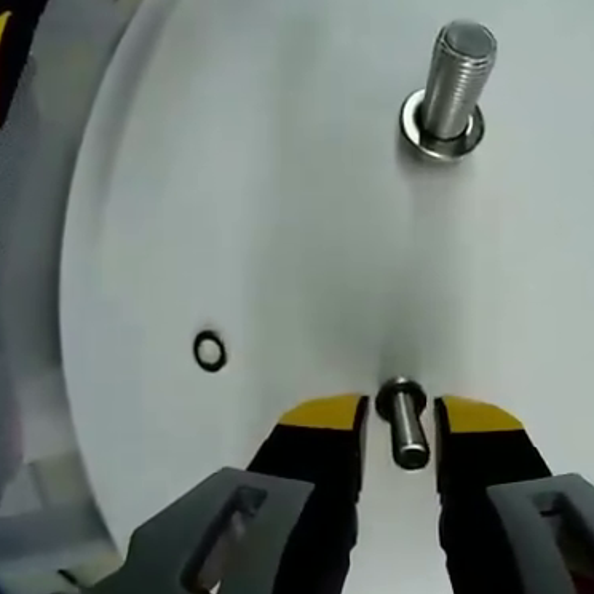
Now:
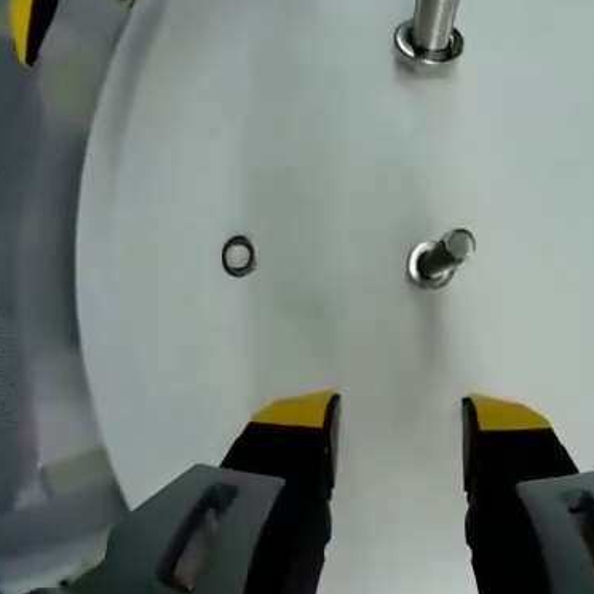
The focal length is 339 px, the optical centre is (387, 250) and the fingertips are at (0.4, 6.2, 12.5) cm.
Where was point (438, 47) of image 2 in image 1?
[451, 135]
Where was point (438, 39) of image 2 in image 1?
[451, 128]
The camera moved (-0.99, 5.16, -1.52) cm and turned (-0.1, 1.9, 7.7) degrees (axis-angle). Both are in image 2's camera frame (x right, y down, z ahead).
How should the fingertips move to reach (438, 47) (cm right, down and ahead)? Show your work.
In image 1: (451, 135)
Lens distortion: too large to triangulate
Estimated depth ≈ 14.4 cm
Right of the camera ≈ 2.5 cm
Down from the camera ≈ -10.0 cm
Offset = (right, down, depth) - fingertips = (2.5, -10.0, 14.4) - (0.4, 6.2, 12.5) = (2.1, -16.2, 1.9) cm
Would the fingertips close on that exact spot? no
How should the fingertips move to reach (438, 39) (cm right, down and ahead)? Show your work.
In image 1: (451, 128)
Lens distortion: too large to triangulate
Estimated depth ≈ 13.9 cm
Right of the camera ≈ 2.4 cm
Down from the camera ≈ -10.2 cm
Offset = (right, down, depth) - fingertips = (2.4, -10.2, 13.9) - (0.4, 6.2, 12.5) = (2.0, -16.4, 1.4) cm
Would the fingertips close on that exact spot? no
